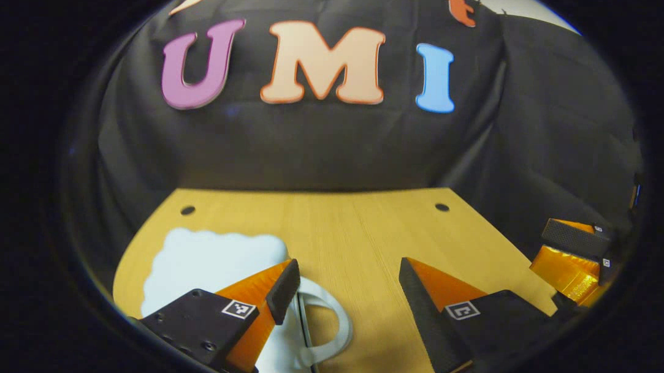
- I wonder if the point at (x=265, y=174) is further away from the camera than the looped white handle seen at (x=334, y=325).
- yes
- Not the pixel distance, the real one: how far is the point at (x=360, y=243) from the looped white handle seen at (x=334, y=325)?
- I'd say 0.234 meters.
- From the camera, how far is the point at (x=286, y=46)?
- I'd say 0.372 meters.
- Find the depth of the point at (x=500, y=254).
- Looks like 0.364 meters.
- Where along the depth axis is the point at (x=420, y=218), counting from the camera?
- Its depth is about 0.530 meters.
